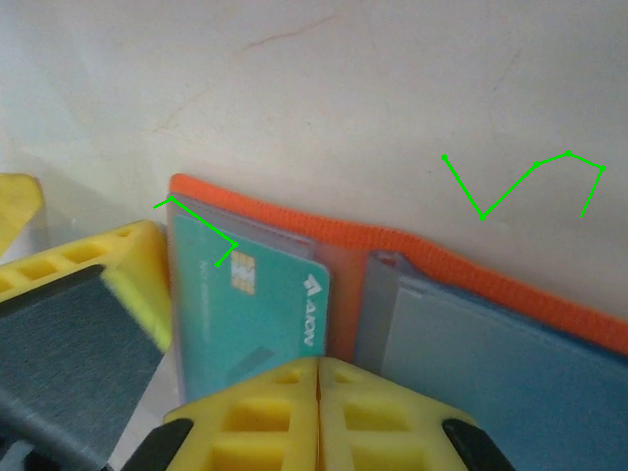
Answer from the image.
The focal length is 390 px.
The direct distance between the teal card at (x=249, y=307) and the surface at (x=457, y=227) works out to 0.057 m.
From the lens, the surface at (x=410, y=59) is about 0.074 m away.
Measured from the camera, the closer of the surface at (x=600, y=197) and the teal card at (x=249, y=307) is the surface at (x=600, y=197).
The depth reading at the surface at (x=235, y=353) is 0.114 m.
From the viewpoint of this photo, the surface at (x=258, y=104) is 0.097 m away.
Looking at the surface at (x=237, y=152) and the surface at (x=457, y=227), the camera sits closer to the surface at (x=457, y=227).
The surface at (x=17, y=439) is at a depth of 0.091 m.
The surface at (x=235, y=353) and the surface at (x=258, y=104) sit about 0.070 m from each other.
